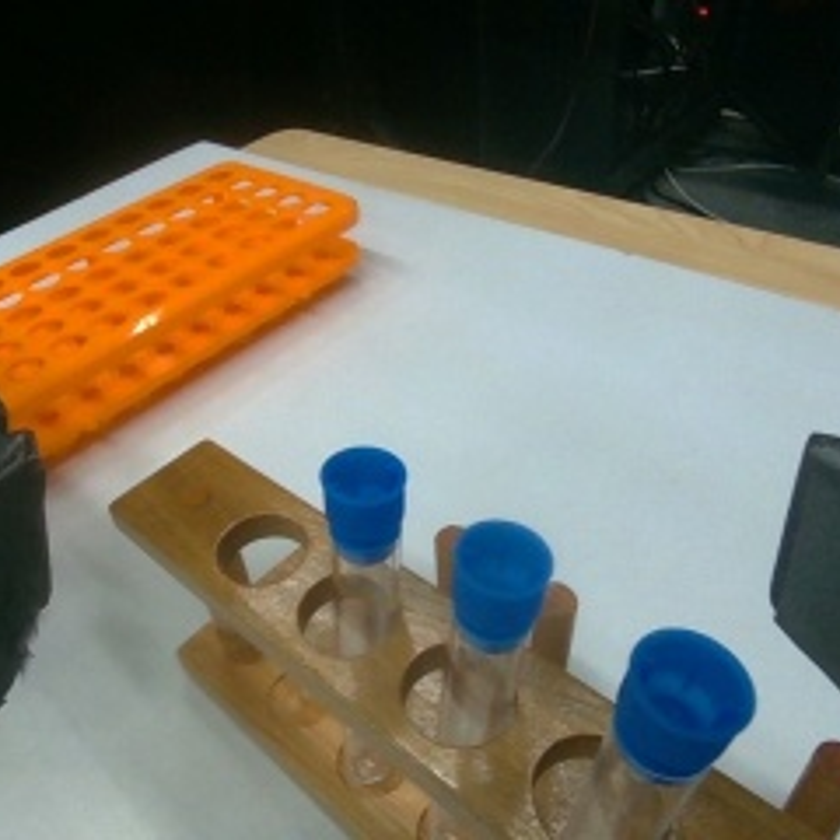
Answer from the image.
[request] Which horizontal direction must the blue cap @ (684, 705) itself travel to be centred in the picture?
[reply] left
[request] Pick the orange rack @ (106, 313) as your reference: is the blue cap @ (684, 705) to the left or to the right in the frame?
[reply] right
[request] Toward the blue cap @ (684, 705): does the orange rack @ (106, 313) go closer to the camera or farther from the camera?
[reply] closer
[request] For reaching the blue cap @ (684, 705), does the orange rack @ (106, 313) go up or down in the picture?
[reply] down
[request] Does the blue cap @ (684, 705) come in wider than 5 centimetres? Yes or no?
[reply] no
